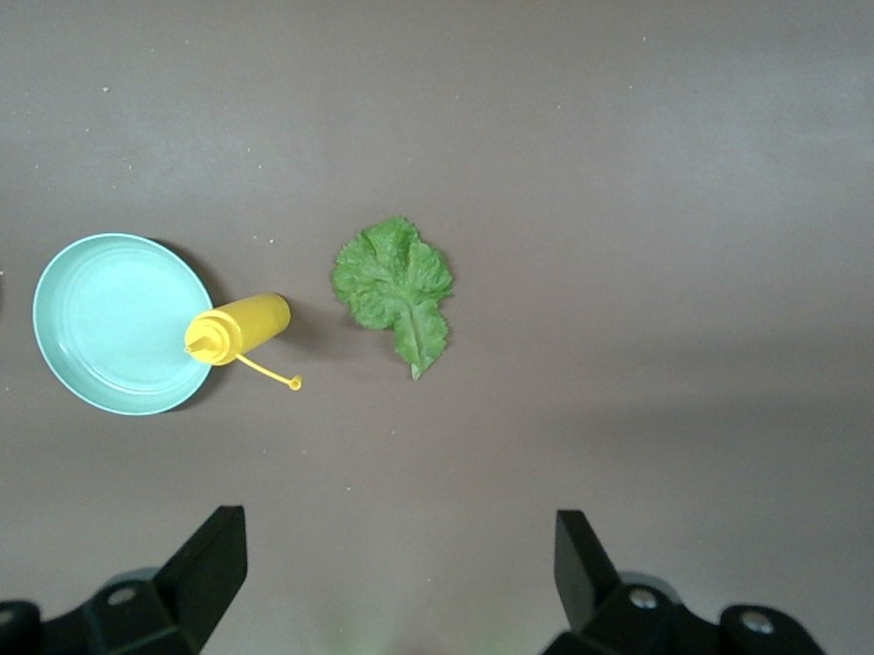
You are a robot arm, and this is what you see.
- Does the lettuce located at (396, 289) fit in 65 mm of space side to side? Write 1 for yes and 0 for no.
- 0
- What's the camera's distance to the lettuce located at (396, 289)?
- Around 558 mm.
